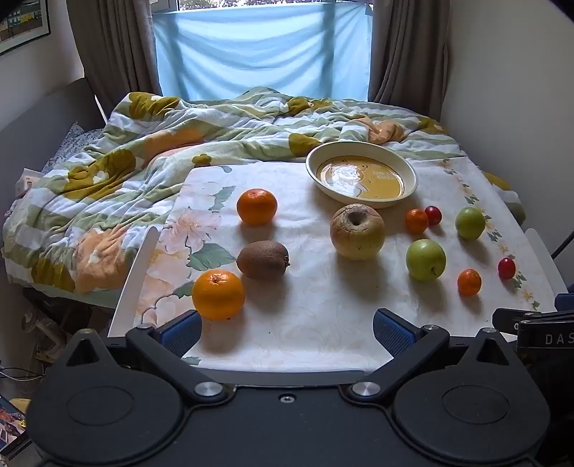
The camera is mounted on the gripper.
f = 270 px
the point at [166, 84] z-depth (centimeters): 133.0
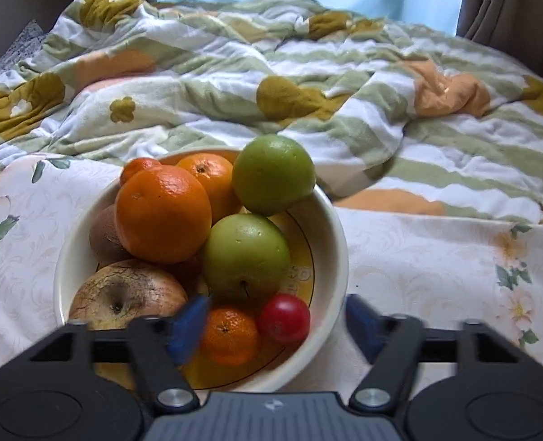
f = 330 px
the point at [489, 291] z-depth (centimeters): 20.5
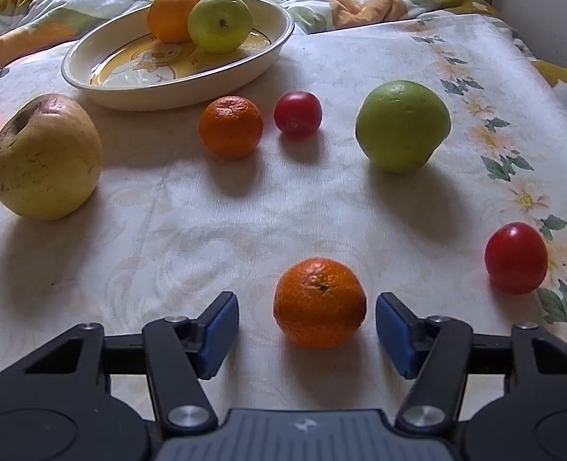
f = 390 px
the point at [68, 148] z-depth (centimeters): 17.8
